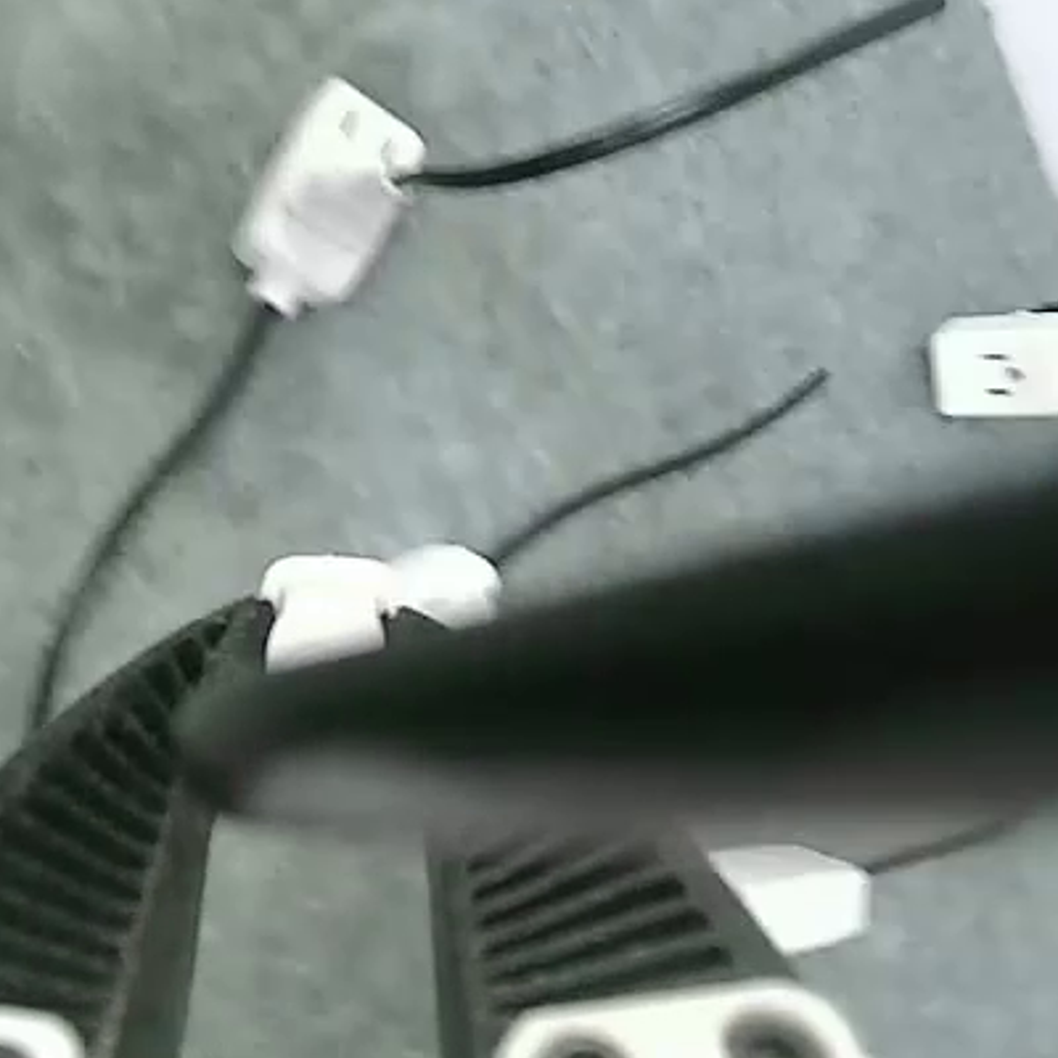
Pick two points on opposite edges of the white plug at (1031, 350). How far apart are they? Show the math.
Actual size ≈ 3.4 cm
Endpoints: (1031, 313), (1031, 416)
Size in the image = 416 - 313 = 103 px
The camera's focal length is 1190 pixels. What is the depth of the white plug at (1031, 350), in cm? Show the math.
Distance from the camera = focal length * actual size / size in the image = 1190 * 3.4 / 103 = 39.3 cm
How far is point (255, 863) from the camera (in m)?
0.28
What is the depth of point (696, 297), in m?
0.37
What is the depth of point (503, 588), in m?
0.32
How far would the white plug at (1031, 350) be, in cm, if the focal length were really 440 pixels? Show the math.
Distance from the camera = focal length * actual size / size in the image = 440 * 3.4 / 103 = 14.5 cm
